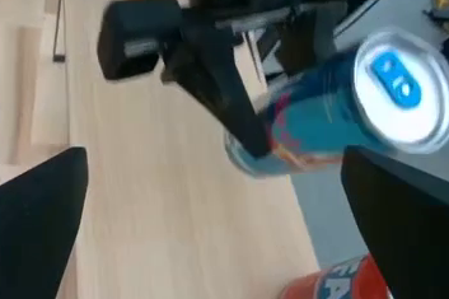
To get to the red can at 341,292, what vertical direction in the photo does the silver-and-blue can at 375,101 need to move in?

Down

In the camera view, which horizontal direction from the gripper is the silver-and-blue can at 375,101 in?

Right

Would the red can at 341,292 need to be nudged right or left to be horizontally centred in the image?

Left

